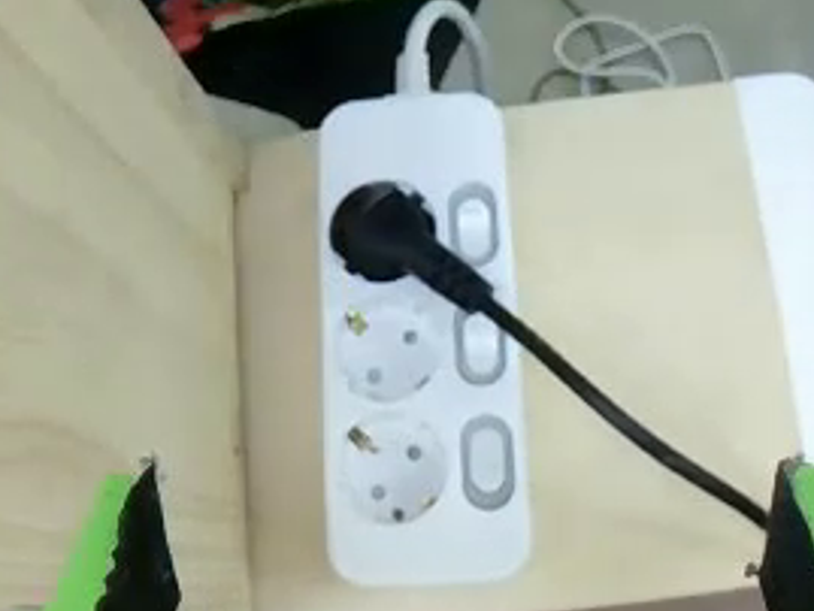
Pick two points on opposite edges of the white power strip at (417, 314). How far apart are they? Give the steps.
Physical size ≈ 17.6 cm
Opposite edges: (406, 95), (431, 584)
Size in the image = √((431 − 406)² + (584 − 95)²) = 490 px
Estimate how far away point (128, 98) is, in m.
0.309
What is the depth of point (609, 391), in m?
0.403
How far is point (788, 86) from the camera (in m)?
0.436
